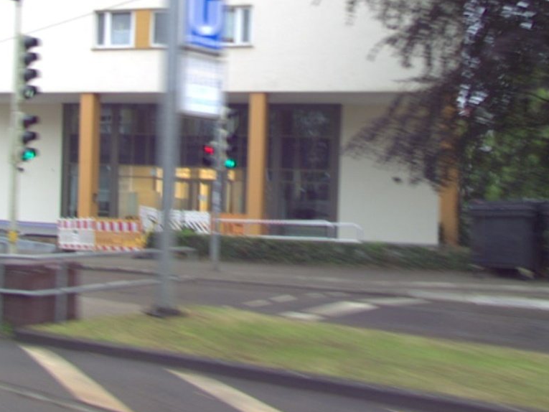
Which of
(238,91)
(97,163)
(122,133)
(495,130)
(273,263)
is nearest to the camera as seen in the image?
(495,130)

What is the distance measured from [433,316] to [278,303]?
8.67 ft

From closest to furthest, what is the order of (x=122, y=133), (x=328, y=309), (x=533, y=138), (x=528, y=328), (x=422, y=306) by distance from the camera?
(x=528, y=328)
(x=328, y=309)
(x=422, y=306)
(x=533, y=138)
(x=122, y=133)

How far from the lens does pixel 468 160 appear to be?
16.9 m

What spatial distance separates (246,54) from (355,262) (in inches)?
440

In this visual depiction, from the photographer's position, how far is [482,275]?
13.6 meters

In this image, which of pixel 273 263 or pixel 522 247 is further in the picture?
pixel 273 263

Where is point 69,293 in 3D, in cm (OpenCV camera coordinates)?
(-242, 101, 828)

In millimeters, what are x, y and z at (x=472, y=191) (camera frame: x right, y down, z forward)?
(4675, -346, 17639)

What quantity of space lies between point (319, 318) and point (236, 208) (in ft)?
72.0

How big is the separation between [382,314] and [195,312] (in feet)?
9.12

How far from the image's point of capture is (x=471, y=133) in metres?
16.5

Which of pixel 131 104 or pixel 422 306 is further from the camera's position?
pixel 131 104

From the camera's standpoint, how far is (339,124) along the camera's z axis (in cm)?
2730

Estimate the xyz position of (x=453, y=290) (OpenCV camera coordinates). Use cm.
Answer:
(313, 145, 1310)

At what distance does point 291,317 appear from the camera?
10.5 m

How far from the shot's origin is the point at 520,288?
12.9 m

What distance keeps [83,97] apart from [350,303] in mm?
17189

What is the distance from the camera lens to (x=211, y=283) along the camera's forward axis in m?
15.7

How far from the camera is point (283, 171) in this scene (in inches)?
1094

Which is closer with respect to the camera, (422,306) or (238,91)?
(422,306)

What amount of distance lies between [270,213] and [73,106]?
29.3 feet

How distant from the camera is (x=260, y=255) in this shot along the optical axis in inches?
694
